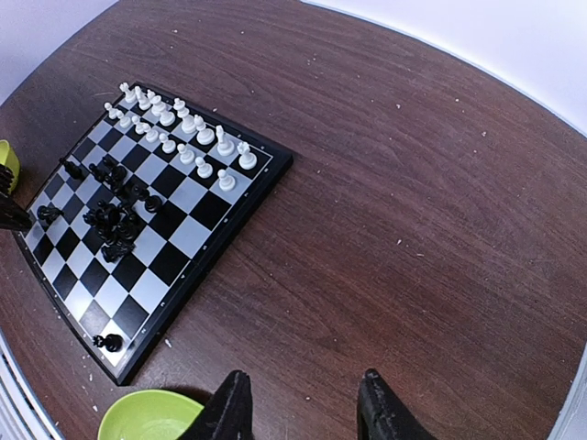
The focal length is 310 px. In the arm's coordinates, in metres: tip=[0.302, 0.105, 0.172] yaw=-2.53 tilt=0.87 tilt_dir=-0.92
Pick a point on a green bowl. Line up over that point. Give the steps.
Green bowl: at (149, 414)
Spot straight below the gripper: (312, 369)
Error right in the image ~ -0.145 m
Error up in the image ~ -0.052 m
Image right, in the arm's axes = (cos(yaw), sin(yaw)) = (cos(-2.53), sin(-2.53)) = (-0.819, -0.574)
Image up, in the arm's axes = (-sin(yaw), cos(yaw)) = (0.574, -0.819)
Move = error right * image right + error up * image up = -0.145 * (-0.819, -0.574) + (-0.052) * (0.574, -0.819) = (0.089, 0.126) m
Goal = tip + move = (0.302, 0.105) + (0.089, 0.126) = (0.391, 0.231) m
Length of the move = sqrt(0.089**2 + 0.126**2) = 0.154 m
Lined up before moving (within 0.02 m)? 0.154 >= 0.02, so no
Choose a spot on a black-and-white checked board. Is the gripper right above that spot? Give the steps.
Black-and-white checked board: at (131, 297)
Spot straight below the gripper: (312, 369)
Error right in the image ~ -0.166 m
Error up in the image ~ 0.056 m
Image right, in the arm's axes = (cos(yaw), sin(yaw)) = (cos(-2.53), sin(-2.53)) = (-0.819, -0.574)
Image up, in the arm's axes = (-sin(yaw), cos(yaw)) = (0.574, -0.819)
Move = error right * image right + error up * image up = -0.166 * (-0.819, -0.574) + 0.056 * (0.574, -0.819) = (0.168, 0.049) m
Goal = tip + move = (0.302, 0.105) + (0.168, 0.049) = (0.470, 0.154) m
Length of the move = sqrt(0.168**2 + 0.049**2) = 0.175 m
Lined up (within 0.02 m)? 0.175 >= 0.02, so no
